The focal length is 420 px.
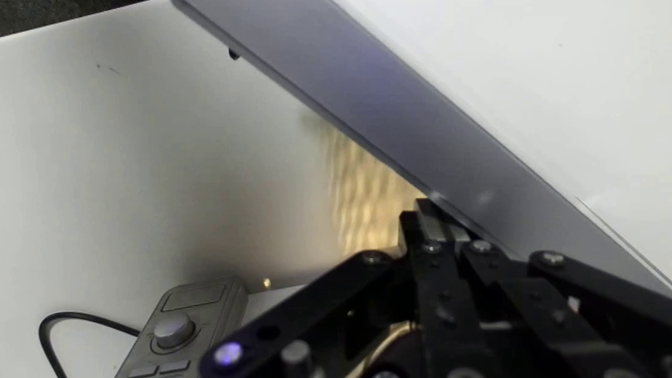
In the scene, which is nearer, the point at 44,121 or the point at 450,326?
the point at 450,326

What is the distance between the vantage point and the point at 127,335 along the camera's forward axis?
501 mm

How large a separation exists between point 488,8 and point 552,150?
0.494 ft

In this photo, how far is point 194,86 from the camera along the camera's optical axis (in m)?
0.372

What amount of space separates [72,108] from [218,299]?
0.220 meters

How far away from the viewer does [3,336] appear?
50.3 cm

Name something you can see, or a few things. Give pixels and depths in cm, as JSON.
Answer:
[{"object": "warm glow", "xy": [363, 195], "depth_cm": 41.8}]

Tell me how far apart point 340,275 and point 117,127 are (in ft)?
1.156

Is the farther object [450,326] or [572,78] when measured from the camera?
[572,78]

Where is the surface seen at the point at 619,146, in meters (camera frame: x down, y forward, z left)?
(-0.041, 0.391, -0.273)

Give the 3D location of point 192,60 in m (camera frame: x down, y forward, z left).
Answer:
(-0.111, 0.363, 0.124)

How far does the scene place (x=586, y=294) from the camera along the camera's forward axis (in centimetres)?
10.7

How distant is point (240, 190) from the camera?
417mm

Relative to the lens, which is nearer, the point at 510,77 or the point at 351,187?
the point at 510,77

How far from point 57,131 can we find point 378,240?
12.77 inches

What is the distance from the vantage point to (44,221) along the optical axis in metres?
0.436

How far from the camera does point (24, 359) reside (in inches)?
20.44

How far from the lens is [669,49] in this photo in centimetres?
35.1
